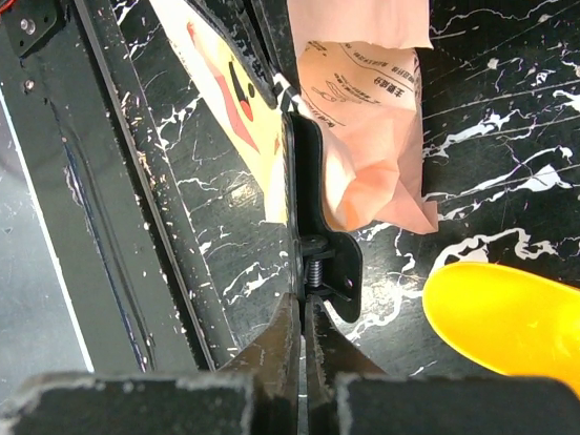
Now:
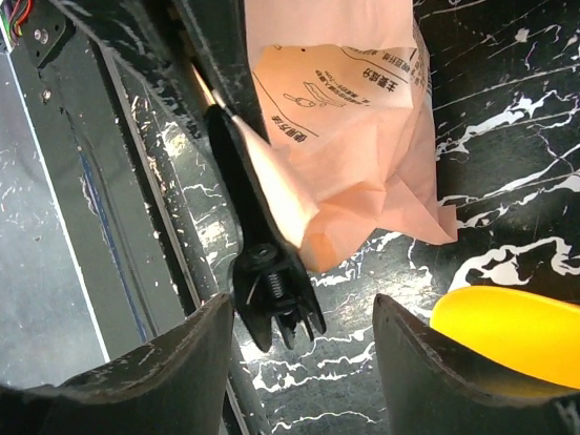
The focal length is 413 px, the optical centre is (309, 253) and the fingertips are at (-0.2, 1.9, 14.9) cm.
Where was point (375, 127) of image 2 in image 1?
[392, 121]
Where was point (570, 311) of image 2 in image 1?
[538, 280]
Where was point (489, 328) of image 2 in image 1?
[476, 297]
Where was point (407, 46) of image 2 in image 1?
[413, 62]
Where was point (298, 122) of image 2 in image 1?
[326, 111]
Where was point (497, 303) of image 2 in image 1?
[482, 275]
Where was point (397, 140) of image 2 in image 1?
[405, 135]
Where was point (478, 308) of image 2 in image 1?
[466, 280]
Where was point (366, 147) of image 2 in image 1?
[385, 135]
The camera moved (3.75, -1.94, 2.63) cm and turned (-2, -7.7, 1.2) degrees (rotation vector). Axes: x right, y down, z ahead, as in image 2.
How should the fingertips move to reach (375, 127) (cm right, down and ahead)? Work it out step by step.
Match in image 1: (392, 121)
Lens distortion: small
With the camera's turn undone = (392, 121) rotated by (2, 7.7, -1.2) degrees = (450, 97)
Disparity in x = 450 - 375 = 75 px
Pixels from centre = 450 - 309 = 141 px
Depth = (focal length * move right - pixels from centre * move ahead) / disparity = (413 * 3.75 - 141 * 2.63) / 75 = (1548.75 - 370.83) / 75 = 1177.92 / 75 = 15.7 cm
Right of the camera = (x - centre x) * depth / focal length = (375 - 309) * 15.7 / 413 = 2.5 cm
Down from the camera = (y - centre y) * depth / focal length = (127 - 253) * 15.7 / 413 = -4.8 cm
Offset = (right, down, depth) - fingertips = (2.5, -4.8, 15.7) - (-0.2, 1.9, 14.9) = (2.7, -6.7, 0.8) cm
Would closing now pinch that exact spot? no
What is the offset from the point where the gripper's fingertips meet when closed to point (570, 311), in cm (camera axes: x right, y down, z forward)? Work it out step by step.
Match in image 1: (538, 280)
Lens distortion: small
With the camera's turn undone = (538, 280) rotated by (2, 7.7, -1.2) degrees = (617, 261)
Disparity in y = 261 - 311 = -50 px
Pixels from centre = 261 - 253 = 8 px
Depth = (focal length * move down - pixels from centre * move ahead) / disparity = (413 * (-1.94) - 8 * 2.63) / (-50) = (-801.22 - 21.04) / (-50) = -822.26 / (-50) = 16.4 cm
Right of the camera = (x - centre x) * depth / focal length = (570 - 309) * 16.4 / 413 = 10.4 cm
Down from the camera = (y - centre y) * depth / focal length = (311 - 253) * 16.4 / 413 = 2.3 cm
Offset = (right, down, depth) - fingertips = (10.4, 2.3, 16.4) - (-0.2, 1.9, 14.9) = (10.6, 0.4, 1.5) cm
Would closing now pinch that exact spot? no
